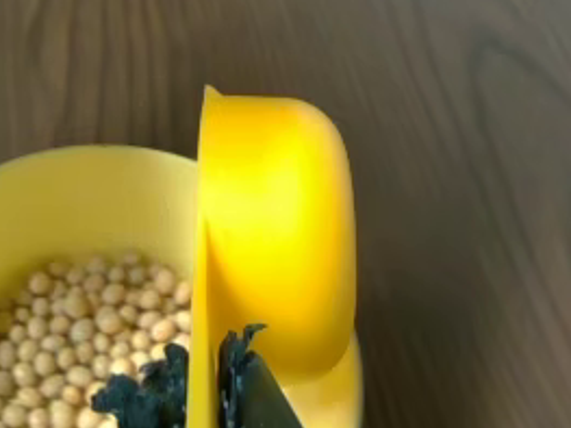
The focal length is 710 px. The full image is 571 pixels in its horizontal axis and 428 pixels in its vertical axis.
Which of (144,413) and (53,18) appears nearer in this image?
(144,413)

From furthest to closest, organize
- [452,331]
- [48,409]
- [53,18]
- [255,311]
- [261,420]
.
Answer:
[53,18] > [452,331] > [48,409] > [255,311] > [261,420]

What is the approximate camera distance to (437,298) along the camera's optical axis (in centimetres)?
29.8

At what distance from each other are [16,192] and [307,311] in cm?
10.2

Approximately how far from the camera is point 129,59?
13.04 inches

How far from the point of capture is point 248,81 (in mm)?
342

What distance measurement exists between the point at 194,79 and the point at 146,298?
0.155m

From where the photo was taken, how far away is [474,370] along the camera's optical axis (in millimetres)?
283

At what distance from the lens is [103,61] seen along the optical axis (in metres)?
0.326

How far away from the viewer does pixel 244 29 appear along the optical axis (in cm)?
36.4

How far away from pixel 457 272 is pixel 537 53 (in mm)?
167

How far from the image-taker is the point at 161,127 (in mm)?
312

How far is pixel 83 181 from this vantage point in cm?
19.6

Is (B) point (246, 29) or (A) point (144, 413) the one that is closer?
(A) point (144, 413)

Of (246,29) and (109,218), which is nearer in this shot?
(109,218)

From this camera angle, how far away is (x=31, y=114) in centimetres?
29.8

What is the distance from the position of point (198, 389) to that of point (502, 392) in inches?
8.71

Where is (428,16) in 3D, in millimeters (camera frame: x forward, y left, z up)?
(407, -80, 112)

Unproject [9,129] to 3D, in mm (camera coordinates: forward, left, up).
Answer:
(290, 119, 36)

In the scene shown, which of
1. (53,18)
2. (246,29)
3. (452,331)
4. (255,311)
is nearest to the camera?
(255,311)

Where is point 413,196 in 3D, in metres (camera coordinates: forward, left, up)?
(0.326, -0.056, 0.008)

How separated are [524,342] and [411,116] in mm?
119

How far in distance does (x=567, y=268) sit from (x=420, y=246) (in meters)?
0.066
